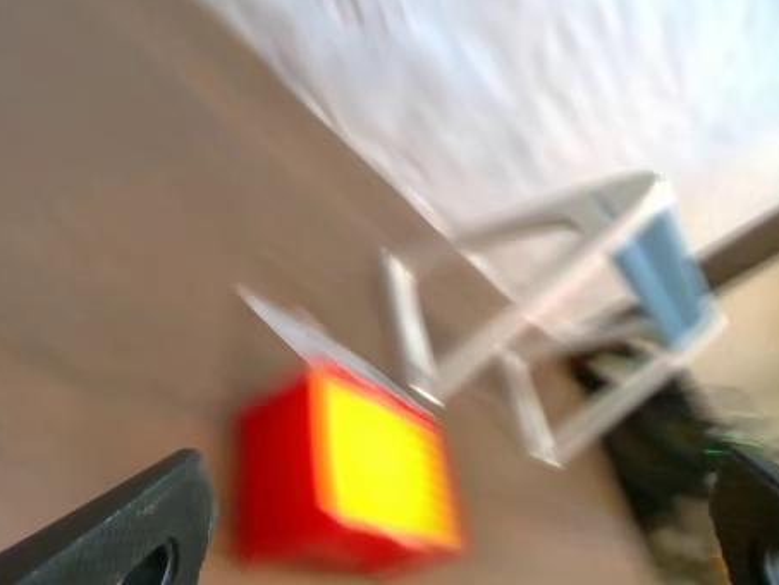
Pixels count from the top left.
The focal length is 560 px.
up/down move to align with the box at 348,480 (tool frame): Down 5.2 in
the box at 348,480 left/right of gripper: Left
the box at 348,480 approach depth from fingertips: 4.8 in
